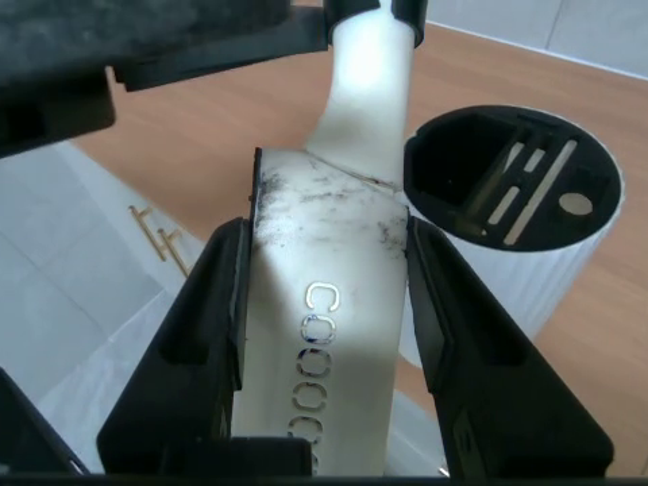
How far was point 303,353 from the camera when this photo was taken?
123 millimetres

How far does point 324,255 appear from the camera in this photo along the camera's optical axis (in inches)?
4.84

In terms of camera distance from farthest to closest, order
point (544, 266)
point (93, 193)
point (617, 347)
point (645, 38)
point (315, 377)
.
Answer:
point (93, 193), point (645, 38), point (617, 347), point (544, 266), point (315, 377)

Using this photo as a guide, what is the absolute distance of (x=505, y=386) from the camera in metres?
0.080

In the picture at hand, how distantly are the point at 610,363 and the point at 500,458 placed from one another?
1.431 feet

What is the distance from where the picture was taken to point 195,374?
0.260 feet

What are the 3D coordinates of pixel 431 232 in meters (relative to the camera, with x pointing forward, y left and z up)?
(0.123, -0.029, 0.003)

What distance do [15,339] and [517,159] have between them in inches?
48.57

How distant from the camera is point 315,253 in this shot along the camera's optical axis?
0.123m

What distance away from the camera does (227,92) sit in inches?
31.26

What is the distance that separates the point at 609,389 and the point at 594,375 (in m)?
0.015

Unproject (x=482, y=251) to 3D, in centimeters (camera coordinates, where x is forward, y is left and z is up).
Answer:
(28.0, -9.8, -0.5)

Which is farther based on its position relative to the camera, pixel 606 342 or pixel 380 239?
pixel 606 342

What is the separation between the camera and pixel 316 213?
124mm

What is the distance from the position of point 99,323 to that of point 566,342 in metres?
1.226

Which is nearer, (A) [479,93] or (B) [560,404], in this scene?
(B) [560,404]

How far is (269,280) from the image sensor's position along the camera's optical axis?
0.400ft

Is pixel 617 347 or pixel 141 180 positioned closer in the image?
pixel 617 347

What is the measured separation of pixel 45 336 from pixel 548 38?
132.4cm

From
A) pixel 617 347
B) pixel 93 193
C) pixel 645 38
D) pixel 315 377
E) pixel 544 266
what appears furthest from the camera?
pixel 93 193

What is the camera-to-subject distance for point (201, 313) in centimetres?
9.5

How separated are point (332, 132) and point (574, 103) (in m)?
0.672

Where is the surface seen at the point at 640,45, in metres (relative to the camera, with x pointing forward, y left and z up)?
(0.659, -0.454, 0.285)
